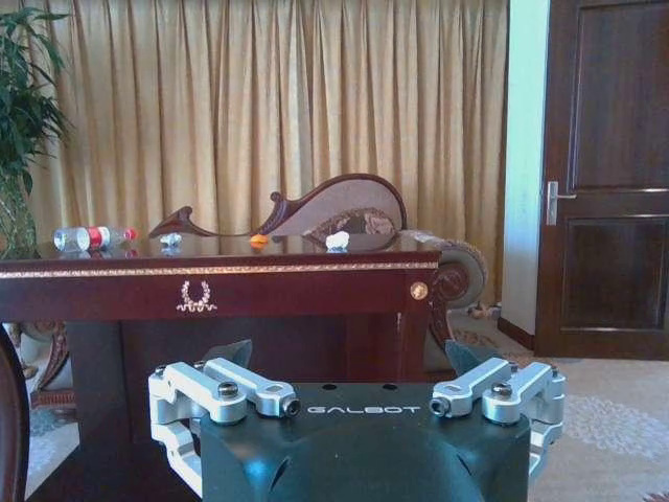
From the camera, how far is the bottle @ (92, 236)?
108 centimetres
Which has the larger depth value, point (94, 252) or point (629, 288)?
point (629, 288)
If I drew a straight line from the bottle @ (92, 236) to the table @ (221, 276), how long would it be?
40 centimetres
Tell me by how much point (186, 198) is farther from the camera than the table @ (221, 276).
209 centimetres
